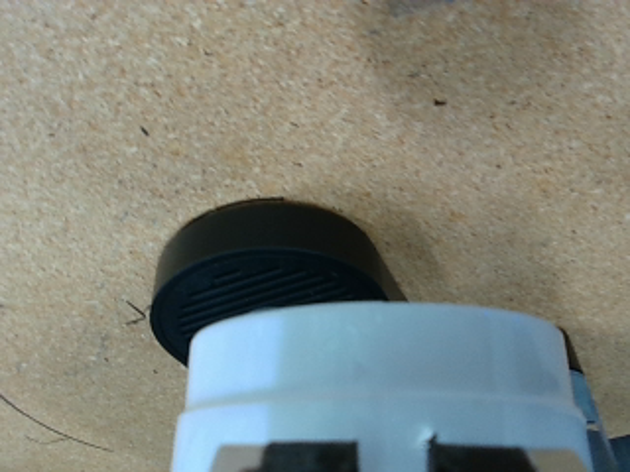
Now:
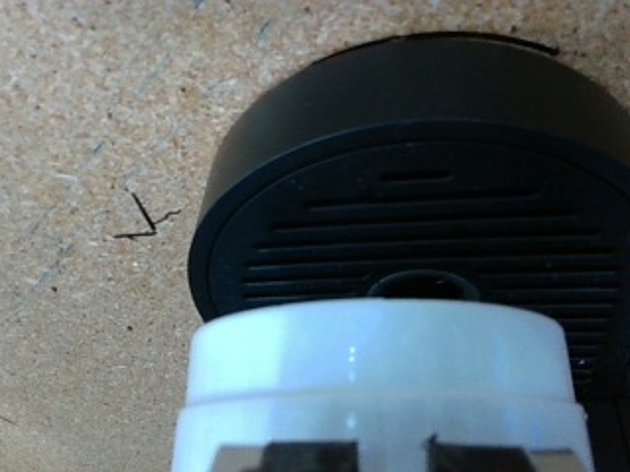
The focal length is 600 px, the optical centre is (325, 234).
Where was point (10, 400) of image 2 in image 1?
[104, 435]
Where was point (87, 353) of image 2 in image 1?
[138, 392]
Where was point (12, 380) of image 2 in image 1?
[101, 421]
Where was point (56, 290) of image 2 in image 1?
[107, 359]
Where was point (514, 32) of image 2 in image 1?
[260, 196]
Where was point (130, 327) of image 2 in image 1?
[155, 370]
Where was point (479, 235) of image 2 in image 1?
[272, 288]
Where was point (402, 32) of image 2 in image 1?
[213, 208]
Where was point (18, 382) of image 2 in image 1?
[105, 421]
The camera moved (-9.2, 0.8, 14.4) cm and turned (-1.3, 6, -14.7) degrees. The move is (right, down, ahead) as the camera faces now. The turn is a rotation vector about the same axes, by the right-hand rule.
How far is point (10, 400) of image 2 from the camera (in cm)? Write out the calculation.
Same point in image 1: (104, 435)
Lens distortion: small
Corrected for the turn = (104, 435) rotated by (1.3, -6, 14.7) degrees = (-13, 356)
Parallax in y = 356 - 400 = -44 px
Pixels from centre = 356 - 234 = 122 px
Depth = (focal length * move down - pixels from centre * move ahead) / parallax = (600 * 0.8 - 122 * 14.4) / (-44) = (480 - 1756.8) / (-44) = -1276.8 / (-44) = 29.0 cm
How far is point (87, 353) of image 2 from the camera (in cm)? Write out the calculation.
Same point in image 1: (138, 392)
Lens distortion: small
Corrected for the turn = (138, 392) rotated by (1.3, -6, 14.7) degrees = (34, 321)
Parallax in x = 34 - 87 = -53 px
Pixels from centre = 34 - 325 = -291 px
Depth = (focal length * move right - pixels from centre * move ahead) / parallax = (600 * (-9.2) - (-291) * 14.4) / (-53) = (-5520 - (-4190.4)) / (-53) = -1329.6 / (-53) = 25.1 cm
